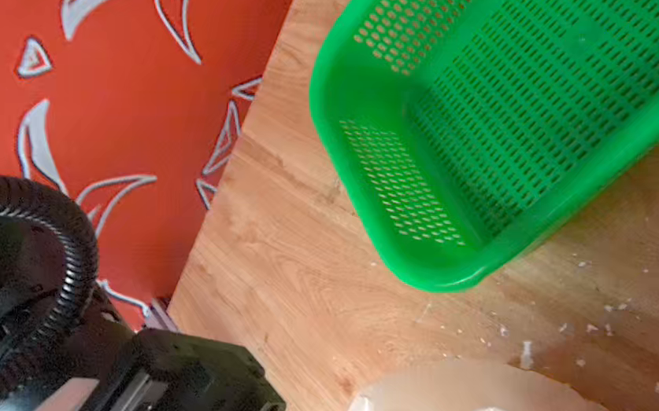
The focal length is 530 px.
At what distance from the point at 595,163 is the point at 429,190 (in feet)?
0.58

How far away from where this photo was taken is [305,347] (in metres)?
0.54

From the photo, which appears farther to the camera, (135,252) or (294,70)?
(135,252)

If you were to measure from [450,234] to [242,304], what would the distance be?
307 mm

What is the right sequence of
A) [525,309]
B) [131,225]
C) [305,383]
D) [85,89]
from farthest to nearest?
[131,225] > [85,89] > [305,383] > [525,309]

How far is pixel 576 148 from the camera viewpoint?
397 millimetres

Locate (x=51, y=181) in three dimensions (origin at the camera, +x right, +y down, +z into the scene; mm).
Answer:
(-352, -27, 660)

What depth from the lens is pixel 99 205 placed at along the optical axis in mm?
705

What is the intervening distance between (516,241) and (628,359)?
0.11 meters

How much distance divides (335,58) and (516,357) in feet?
0.91

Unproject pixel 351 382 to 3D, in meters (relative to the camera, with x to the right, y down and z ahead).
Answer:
(0.020, 0.155, 0.492)

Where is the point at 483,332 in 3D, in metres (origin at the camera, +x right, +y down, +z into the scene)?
(0.120, 0.093, 0.416)

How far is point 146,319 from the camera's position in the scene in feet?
2.62

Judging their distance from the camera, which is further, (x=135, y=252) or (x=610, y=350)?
(x=135, y=252)

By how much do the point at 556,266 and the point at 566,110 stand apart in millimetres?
112

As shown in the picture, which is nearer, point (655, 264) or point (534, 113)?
point (655, 264)

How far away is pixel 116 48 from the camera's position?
0.66 metres

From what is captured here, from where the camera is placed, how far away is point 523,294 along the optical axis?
40.1 cm

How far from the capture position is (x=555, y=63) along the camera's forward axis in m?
0.42

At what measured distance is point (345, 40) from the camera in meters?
0.48

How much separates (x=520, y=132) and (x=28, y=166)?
1.840 feet

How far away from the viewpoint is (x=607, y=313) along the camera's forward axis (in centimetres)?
35.7

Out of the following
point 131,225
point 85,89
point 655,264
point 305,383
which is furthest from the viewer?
point 131,225
